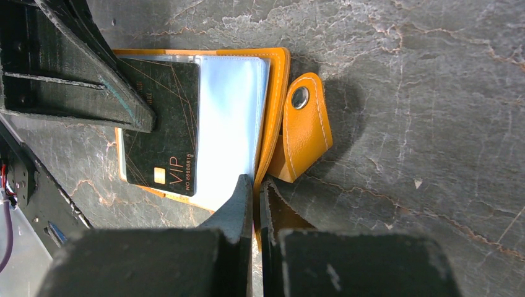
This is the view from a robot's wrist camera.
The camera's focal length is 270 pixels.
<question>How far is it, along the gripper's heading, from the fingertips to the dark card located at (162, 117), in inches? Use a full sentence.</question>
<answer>Depth-wise, along the approach, the dark card located at (162, 117) lies in front of the fingers by 1.6 inches.</answer>
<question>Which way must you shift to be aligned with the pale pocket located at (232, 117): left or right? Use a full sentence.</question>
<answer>Measured against the claw, the pale pocket located at (232, 117) lies left.</answer>
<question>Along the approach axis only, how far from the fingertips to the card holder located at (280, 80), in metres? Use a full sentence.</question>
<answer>In the gripper's forward direction, the gap from the tips to the card holder located at (280, 80) measures 0.021 metres.</answer>
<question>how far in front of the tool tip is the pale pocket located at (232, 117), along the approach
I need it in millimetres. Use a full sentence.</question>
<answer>The forward distance from the fingertips along the gripper's axis to the pale pocket located at (232, 117) is 21 millimetres.</answer>
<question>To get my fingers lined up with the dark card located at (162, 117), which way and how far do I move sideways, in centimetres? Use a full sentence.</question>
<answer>The side-to-side move that centers the gripper on the dark card located at (162, 117) is 6.1 centimetres to the left.</answer>
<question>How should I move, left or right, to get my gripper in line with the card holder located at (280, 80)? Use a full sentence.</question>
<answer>Measured against the claw, the card holder located at (280, 80) lies right.</answer>
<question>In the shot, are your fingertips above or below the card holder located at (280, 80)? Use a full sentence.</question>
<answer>The fingertips appear below the card holder located at (280, 80) in the shot.</answer>
